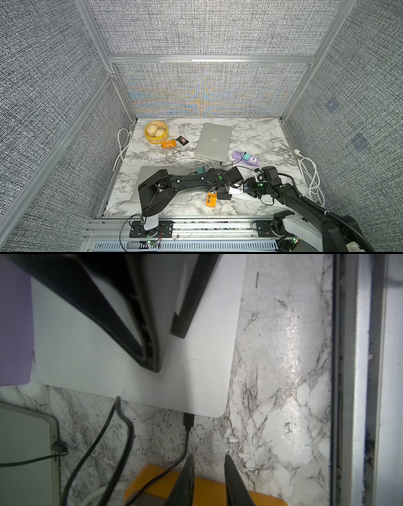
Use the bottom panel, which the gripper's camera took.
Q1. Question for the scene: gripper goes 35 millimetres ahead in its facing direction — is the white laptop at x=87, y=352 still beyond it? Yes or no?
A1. Yes.

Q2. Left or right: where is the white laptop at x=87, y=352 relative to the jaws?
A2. Left.

